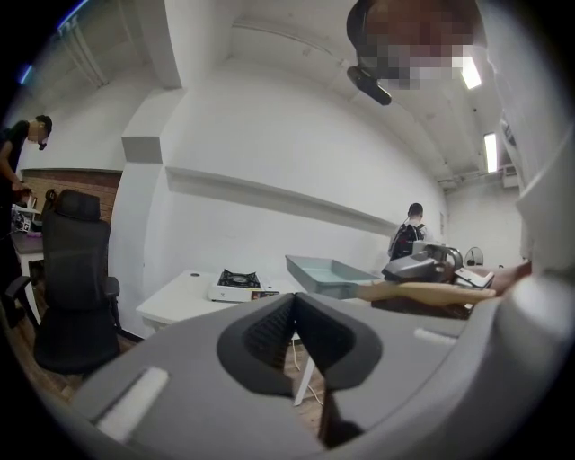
> quick q: the portable gas stove at column 238, row 284 farther from cam than the spot at pixel column 339, row 107?
No
> Camera distance of the spot at pixel column 396, row 185?
~1403 millimeters
> Who's closer to the camera, the spot at pixel column 348, row 110 or the spot at pixel column 245, row 187?
The spot at pixel column 245, row 187
